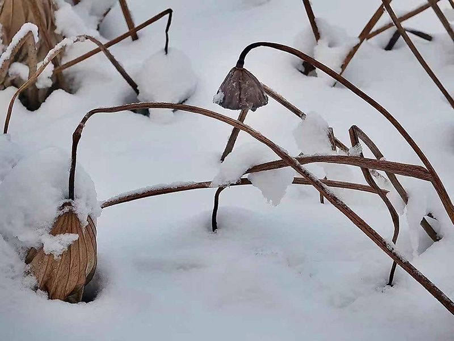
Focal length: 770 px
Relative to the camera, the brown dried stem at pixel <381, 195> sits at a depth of 1.33 meters.
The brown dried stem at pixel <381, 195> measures 0.01 meters across.
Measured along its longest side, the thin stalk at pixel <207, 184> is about 0.50 meters.
